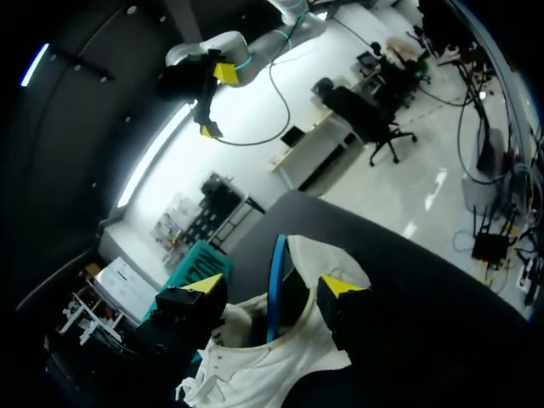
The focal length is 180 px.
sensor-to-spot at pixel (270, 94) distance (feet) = 9
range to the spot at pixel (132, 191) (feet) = 8
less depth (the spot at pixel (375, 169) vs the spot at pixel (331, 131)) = spot at pixel (375, 169)
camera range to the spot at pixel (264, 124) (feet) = 9
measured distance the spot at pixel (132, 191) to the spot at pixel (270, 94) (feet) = 10
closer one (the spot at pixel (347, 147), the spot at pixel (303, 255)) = spot at pixel (303, 255)
